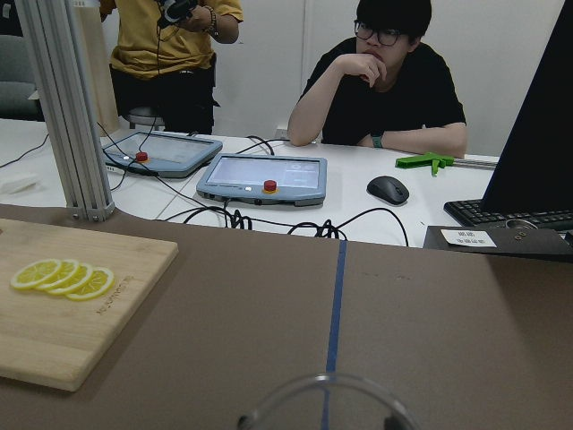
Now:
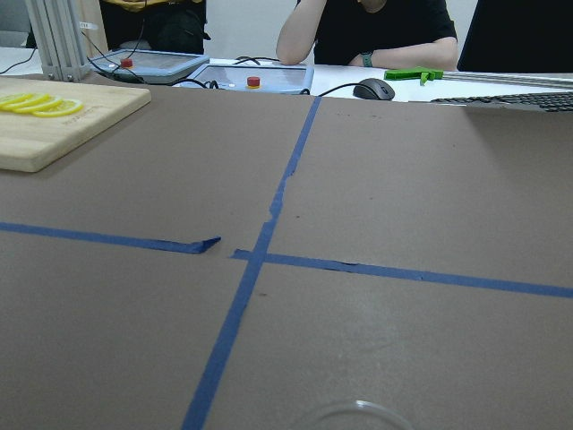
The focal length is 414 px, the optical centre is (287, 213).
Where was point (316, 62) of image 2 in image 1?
[326, 139]
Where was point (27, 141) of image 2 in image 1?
[65, 350]
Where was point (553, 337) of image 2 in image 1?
out of view
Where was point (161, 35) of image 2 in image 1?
[172, 108]
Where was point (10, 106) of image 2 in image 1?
[43, 286]
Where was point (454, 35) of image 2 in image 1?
[463, 120]
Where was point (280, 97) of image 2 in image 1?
[305, 241]
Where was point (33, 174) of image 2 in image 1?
[74, 394]
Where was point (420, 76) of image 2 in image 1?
[431, 164]
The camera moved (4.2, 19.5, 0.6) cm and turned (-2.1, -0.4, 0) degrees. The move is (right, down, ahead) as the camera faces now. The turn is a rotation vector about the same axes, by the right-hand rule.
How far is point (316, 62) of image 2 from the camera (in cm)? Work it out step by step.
Same point in image 1: (326, 139)
Lens distortion: small
Without the rotation = (326, 139) rotated by (2.1, 0.4, 0) degrees = (329, 123)
Shift in y = 123 - 62 = 61 px
Pixels from centre = 123 - 213 = -90 px
Depth = (focal length * move down - pixels from centre * move ahead) / shift = (414 * 19.5 - (-90) * 0.6) / 61 = (8073 - (-54)) / 61 = 8127 / 61 = 133.2 cm
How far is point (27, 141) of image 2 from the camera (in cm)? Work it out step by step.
Same point in image 1: (65, 350)
Lens distortion: small
Without the rotation = (65, 350) rotated by (2.1, 0.4, 0) degrees = (71, 333)
Shift in y = 333 - 141 = 192 px
Pixels from centre = 333 - 213 = 120 px
Depth = (focal length * move down - pixels from centre * move ahead) / shift = (414 * 19.5 - 120 * 0.6) / 192 = (8073 - 72) / 192 = 8001 / 192 = 41.7 cm
